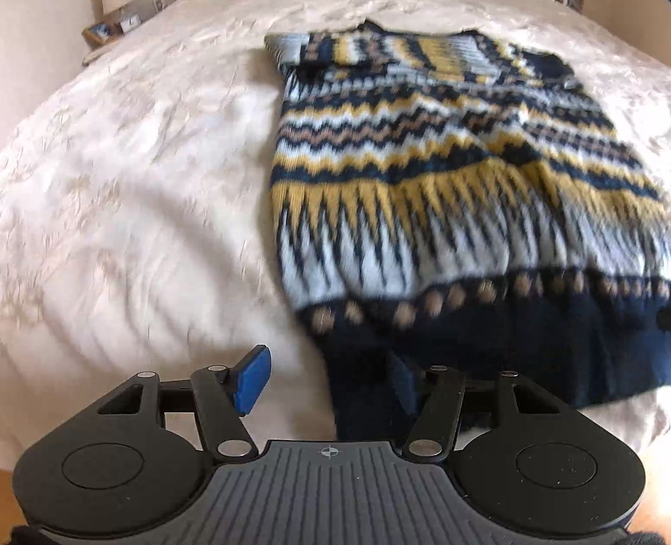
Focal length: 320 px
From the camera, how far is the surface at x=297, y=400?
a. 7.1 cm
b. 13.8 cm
b.
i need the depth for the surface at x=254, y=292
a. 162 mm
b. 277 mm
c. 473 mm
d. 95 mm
a.
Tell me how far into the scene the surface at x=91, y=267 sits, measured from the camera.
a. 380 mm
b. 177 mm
b.
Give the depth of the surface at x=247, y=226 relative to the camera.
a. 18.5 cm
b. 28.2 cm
a.
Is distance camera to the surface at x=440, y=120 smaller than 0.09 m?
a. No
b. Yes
a.
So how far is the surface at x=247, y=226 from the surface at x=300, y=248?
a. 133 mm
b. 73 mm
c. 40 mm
c.
